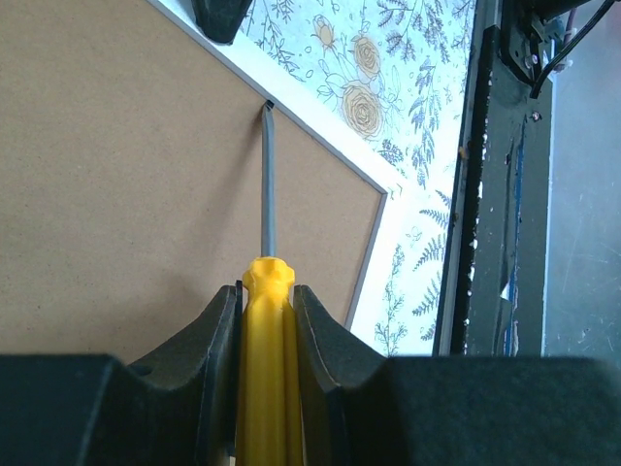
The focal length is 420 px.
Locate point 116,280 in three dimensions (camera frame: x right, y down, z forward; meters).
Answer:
(-0.071, 0.017, 0.148)

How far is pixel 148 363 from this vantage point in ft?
0.245

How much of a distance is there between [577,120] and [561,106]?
5.0 centimetres

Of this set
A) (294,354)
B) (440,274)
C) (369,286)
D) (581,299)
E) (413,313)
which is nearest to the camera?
(294,354)

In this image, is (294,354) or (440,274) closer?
(294,354)

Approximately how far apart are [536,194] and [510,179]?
47 mm

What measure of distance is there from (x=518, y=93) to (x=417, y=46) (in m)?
0.160

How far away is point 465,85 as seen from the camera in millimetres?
374

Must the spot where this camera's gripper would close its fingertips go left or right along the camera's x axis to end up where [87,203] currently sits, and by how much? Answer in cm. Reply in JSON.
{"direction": "left", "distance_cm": 6.6}

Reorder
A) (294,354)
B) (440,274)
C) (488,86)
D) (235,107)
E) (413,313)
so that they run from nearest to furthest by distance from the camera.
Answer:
(294,354) < (235,107) < (413,313) < (440,274) < (488,86)

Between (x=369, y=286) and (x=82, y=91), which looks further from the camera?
(x=369, y=286)

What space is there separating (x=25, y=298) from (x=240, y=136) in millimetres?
109

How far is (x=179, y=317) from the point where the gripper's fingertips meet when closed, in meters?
0.042

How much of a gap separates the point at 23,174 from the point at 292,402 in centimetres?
11.4

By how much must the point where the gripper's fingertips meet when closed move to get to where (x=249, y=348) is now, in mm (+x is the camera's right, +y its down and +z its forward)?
(-2, 11, -35)

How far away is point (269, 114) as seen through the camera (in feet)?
0.652

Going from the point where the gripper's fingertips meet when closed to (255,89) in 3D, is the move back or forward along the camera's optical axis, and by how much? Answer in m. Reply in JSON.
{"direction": "forward", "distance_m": 0.050}

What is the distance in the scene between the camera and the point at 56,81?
0.465 ft

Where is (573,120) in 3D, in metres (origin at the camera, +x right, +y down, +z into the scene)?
(0.312, -0.133, 0.522)

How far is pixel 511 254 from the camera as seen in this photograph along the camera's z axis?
1.266 ft

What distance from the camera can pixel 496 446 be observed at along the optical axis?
3.1cm

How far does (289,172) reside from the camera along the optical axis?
8.15 inches

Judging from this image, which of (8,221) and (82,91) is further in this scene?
(82,91)

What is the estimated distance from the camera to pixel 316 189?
0.712 ft

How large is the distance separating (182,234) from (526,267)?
342 mm

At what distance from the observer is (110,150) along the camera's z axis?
0.496 ft

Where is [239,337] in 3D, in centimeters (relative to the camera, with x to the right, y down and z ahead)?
(-2.0, 2.9, 11.4)
